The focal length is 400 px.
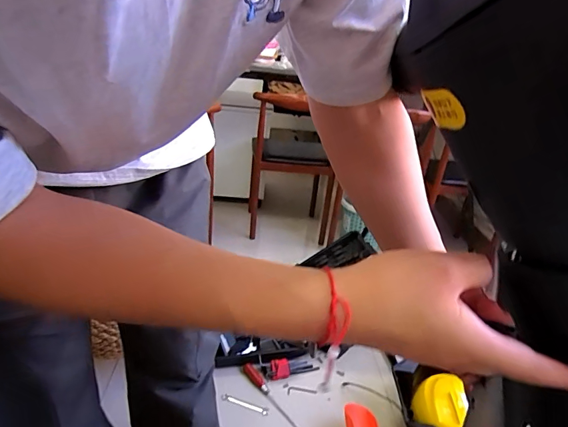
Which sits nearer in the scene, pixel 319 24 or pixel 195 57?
pixel 195 57

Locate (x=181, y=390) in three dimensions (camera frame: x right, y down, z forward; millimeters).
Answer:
(-181, 310, 702)

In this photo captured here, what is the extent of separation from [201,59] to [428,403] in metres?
1.03

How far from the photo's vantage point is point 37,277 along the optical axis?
9.73 inches

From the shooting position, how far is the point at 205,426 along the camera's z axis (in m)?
0.74

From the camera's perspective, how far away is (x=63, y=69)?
216 millimetres

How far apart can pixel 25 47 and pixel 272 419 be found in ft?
3.58

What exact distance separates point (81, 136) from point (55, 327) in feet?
1.26

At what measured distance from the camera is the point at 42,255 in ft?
0.82

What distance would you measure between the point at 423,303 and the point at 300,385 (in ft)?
3.44

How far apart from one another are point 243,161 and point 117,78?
5.734ft

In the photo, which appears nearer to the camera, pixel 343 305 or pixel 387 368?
pixel 343 305

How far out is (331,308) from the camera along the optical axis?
225 millimetres

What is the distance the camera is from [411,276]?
229 millimetres

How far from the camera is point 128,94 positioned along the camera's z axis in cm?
25.9

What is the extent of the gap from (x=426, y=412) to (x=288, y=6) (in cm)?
102.2

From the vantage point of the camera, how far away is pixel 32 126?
0.885ft

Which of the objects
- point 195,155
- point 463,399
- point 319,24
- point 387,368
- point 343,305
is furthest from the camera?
point 387,368

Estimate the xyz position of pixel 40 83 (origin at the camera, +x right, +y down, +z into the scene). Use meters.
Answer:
(-0.135, -0.072, 0.220)

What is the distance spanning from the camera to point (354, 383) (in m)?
1.19

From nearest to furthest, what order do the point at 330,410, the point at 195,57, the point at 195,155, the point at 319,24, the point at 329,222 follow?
the point at 195,57 < the point at 319,24 < the point at 195,155 < the point at 330,410 < the point at 329,222

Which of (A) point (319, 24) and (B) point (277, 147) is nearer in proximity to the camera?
(A) point (319, 24)

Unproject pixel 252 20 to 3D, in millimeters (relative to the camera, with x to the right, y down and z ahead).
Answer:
(-22, -133, 277)
